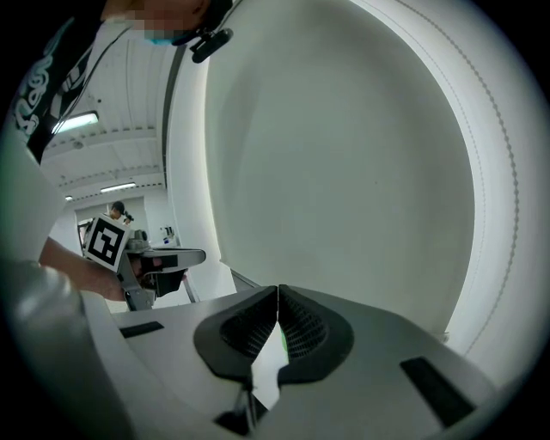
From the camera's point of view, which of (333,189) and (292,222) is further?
(292,222)

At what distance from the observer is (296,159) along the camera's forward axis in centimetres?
21.5

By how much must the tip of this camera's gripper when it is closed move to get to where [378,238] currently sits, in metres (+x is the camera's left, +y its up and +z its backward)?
(-0.141, 0.031, -0.040)

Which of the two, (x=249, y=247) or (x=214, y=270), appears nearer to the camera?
(x=249, y=247)

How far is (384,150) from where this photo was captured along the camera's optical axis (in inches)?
4.67

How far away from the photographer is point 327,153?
0.569 feet

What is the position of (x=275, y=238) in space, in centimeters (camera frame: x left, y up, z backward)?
(0.5, -3.9, -30.2)

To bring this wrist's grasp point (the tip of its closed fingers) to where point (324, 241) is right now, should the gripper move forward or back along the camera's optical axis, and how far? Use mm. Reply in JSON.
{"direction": "forward", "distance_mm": 104}

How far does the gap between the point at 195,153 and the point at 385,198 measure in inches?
30.74

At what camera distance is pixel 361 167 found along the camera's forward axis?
145mm

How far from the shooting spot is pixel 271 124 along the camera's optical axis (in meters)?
0.238

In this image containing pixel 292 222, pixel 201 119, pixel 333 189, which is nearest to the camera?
pixel 333 189

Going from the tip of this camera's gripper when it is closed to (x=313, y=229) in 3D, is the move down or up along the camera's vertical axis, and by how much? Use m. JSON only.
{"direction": "up", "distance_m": 0.041}

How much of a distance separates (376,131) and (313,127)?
0.320ft

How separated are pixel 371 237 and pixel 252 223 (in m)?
0.291

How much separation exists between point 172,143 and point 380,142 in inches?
32.55

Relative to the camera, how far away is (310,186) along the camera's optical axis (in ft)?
0.684

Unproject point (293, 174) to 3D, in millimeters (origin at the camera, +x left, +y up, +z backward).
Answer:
(-29, 86, -228)

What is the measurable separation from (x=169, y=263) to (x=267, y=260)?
0.236 meters

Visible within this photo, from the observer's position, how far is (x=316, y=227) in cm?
21.6

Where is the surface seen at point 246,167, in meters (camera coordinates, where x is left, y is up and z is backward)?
(0.085, 0.150, -0.333)

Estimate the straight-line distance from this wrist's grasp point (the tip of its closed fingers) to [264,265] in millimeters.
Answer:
268

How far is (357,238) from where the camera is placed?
0.168 m

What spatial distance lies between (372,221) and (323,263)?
0.365ft

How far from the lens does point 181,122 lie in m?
0.507

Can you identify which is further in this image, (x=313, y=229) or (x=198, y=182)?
(x=198, y=182)

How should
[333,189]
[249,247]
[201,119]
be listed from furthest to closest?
[201,119]
[249,247]
[333,189]
